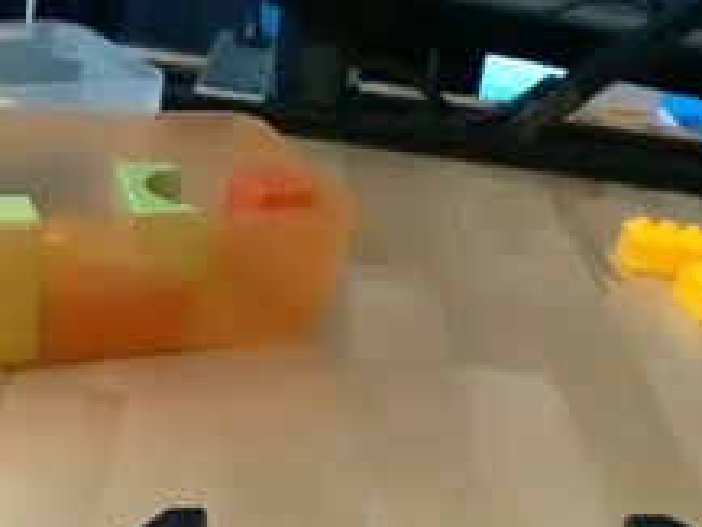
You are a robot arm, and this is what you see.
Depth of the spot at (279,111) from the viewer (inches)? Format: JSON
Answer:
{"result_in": 29.6}
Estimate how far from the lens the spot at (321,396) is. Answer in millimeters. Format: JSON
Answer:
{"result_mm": 440}
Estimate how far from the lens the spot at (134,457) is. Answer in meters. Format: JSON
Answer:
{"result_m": 0.379}
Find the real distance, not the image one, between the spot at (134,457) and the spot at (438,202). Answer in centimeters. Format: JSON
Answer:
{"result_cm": 34.9}
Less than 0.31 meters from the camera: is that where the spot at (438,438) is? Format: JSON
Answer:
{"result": false}
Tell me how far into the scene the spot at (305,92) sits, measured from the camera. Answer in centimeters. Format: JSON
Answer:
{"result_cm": 76.6}
